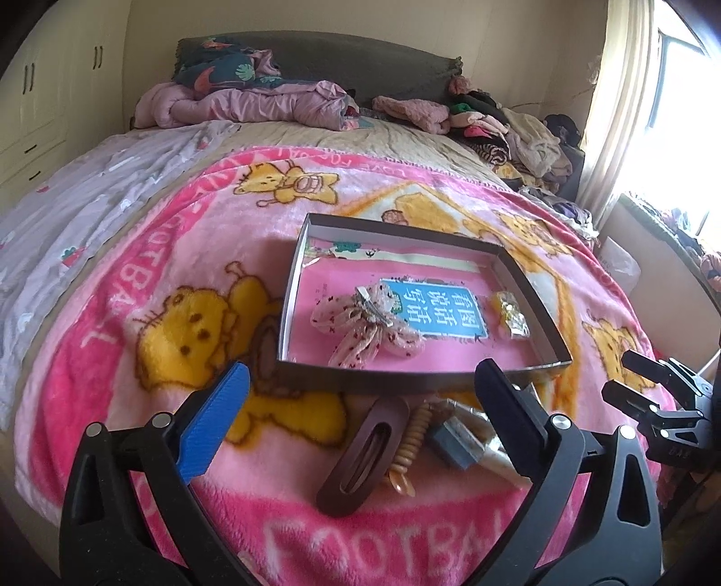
how much farther is the spot at <342, 254> compared to the spot at <456, 379>
(Unit: cm)

Roughly 14.6 cm farther from the camera.

Need depth of the spot at <302, 274> from the camera. (Unit: cm)

Looks like 31.2 cm.

Judging by depth only, is the spot at <264, 443> nearer to the viewer than the spot at <525, 375>? Yes or no?

Yes.

What is the distance between the spot at <342, 254> and the spot at <264, 443>, measured point to point? (Unit: cm)

My estimate is 24.7 cm.

I need to know: is the spot at <349, 108> nearer the camera than the spot at <494, 487> is? Yes or no?

No.

